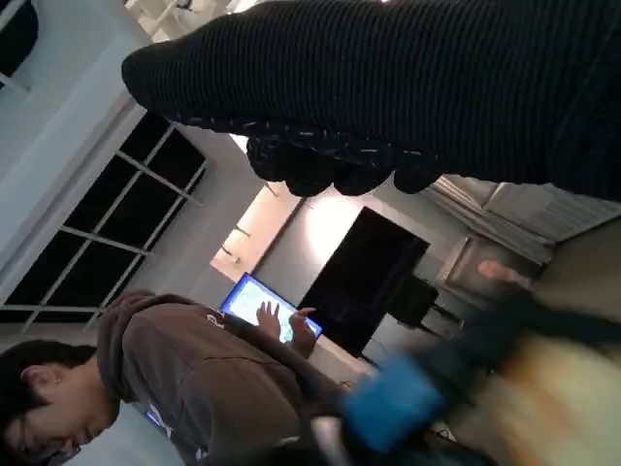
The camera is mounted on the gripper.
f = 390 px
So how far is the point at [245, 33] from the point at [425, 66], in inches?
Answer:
1.5 inches
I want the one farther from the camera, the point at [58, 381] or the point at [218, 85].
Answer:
the point at [58, 381]
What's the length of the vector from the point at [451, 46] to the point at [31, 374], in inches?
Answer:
32.6 inches
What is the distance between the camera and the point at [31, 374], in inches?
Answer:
26.3 inches
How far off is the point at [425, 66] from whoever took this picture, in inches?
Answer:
2.8 inches
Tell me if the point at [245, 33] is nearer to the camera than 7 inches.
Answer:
yes
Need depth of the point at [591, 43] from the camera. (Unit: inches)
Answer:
2.4 inches
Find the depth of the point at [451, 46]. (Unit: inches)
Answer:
2.7 inches
